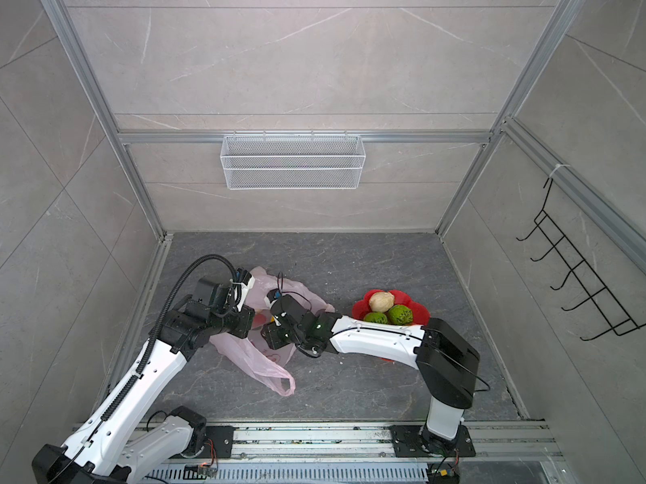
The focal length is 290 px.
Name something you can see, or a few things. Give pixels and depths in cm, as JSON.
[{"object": "black wire hook rack", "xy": [621, 322], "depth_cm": 59.4}]
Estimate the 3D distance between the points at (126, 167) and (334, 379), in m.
0.956
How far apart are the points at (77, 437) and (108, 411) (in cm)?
4.3
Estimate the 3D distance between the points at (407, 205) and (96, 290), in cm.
112.2
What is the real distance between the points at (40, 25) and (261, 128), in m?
0.553
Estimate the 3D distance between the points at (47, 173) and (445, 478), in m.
1.200
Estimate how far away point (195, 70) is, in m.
0.797
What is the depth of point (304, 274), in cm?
109.7
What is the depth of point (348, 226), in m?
1.268
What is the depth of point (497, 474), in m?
0.710
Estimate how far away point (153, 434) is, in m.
0.564
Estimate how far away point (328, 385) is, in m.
0.846
